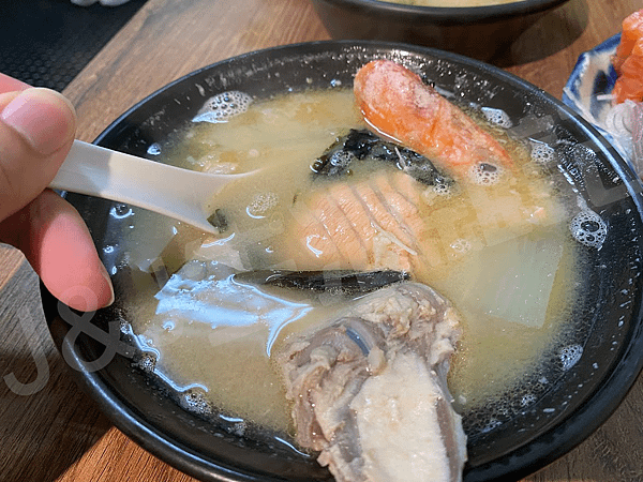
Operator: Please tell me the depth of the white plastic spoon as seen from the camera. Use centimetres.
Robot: roughly 26.8 cm
